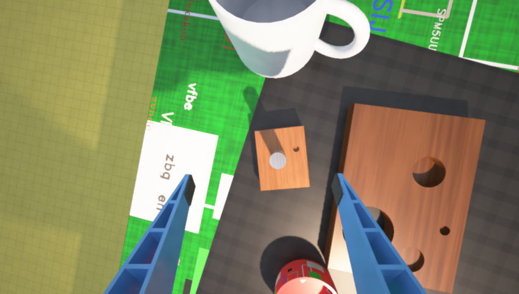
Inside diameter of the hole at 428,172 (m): 0.03
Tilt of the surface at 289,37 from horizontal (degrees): 90
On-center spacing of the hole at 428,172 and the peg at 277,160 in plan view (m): 0.14
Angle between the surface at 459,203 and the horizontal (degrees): 0
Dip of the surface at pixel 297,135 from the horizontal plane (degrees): 0
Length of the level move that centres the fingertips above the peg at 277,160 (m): 0.01
